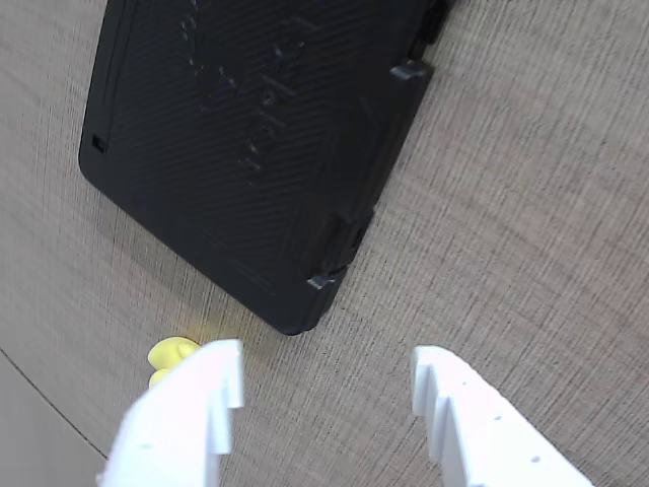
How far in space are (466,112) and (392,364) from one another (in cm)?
9.2

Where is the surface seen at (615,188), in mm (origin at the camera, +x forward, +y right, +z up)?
(138, 68, 14)

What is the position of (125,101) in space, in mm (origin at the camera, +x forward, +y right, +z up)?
(184, -89, 51)

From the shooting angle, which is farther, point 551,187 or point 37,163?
point 37,163

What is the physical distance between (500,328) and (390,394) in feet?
0.17

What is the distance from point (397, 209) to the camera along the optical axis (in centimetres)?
17.0

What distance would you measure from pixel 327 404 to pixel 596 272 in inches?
4.65

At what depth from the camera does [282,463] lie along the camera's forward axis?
24.3 cm

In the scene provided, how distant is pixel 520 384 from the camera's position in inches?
6.85

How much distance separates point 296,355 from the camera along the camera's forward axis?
8.23 inches

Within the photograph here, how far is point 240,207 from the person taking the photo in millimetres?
177

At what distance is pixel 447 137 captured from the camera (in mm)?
154

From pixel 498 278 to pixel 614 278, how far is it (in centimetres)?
3.6

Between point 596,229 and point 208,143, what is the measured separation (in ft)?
0.40

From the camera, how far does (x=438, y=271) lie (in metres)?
0.17

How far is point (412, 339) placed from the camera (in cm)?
18.6

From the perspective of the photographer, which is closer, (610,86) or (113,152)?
(610,86)

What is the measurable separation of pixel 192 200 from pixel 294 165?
0.05 meters

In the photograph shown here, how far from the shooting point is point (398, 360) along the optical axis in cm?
19.1

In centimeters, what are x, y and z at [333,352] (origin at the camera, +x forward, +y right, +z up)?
(20.1, -1.2, -4.1)
